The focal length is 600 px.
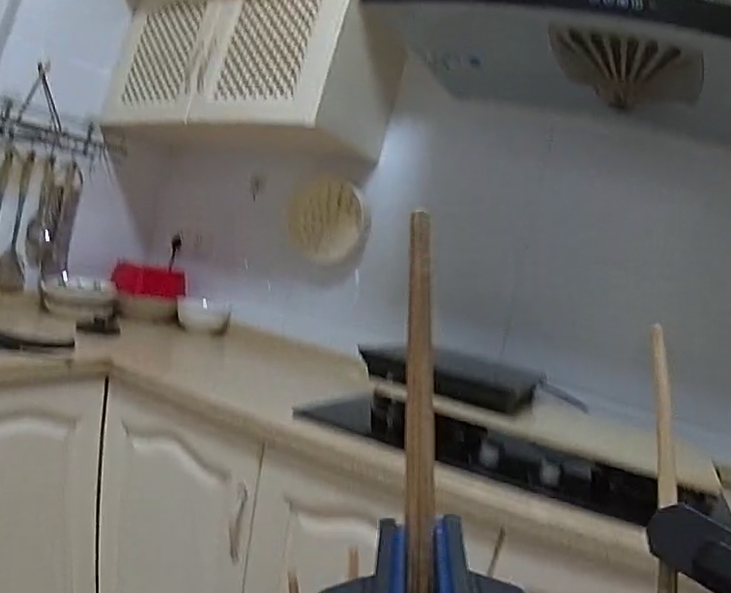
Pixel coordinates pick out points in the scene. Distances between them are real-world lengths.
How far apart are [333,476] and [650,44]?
904 millimetres

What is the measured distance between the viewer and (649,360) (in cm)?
118.1

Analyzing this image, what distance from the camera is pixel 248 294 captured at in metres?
1.653

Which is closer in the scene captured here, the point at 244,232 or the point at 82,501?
the point at 82,501

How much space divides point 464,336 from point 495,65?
622mm

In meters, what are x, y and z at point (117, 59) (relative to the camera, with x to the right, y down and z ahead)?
(-0.728, -0.716, 1.551)

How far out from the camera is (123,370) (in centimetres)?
107.7

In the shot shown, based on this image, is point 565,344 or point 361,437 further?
point 565,344

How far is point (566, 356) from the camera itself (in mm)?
1263

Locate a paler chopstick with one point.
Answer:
(661, 417)

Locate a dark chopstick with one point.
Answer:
(419,360)

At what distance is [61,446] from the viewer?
1.015 metres

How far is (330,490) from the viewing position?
2.833ft

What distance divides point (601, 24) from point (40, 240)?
1.423 meters

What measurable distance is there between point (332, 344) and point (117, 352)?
56.4 cm

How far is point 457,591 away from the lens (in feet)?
0.293

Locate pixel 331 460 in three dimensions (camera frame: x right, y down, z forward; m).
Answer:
(-0.052, 0.241, 0.858)

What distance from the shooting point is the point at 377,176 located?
1497 mm

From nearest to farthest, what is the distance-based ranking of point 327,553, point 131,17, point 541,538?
point 541,538
point 327,553
point 131,17
